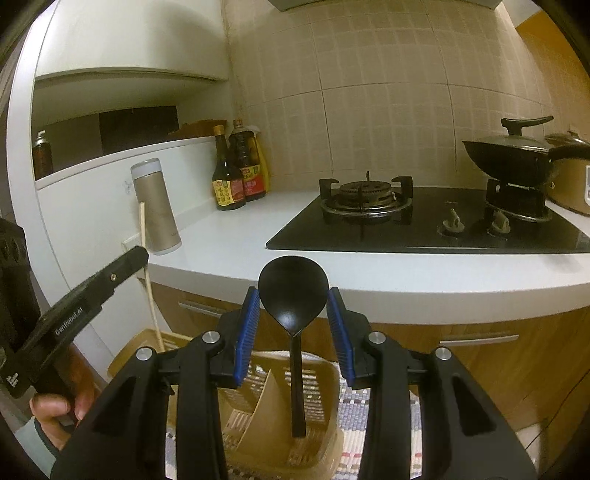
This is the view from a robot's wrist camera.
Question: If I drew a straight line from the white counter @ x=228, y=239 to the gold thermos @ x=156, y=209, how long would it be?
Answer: ~6.8 in

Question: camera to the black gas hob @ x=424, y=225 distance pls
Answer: ~14.2 in

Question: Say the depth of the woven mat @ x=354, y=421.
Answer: ~7.4 in

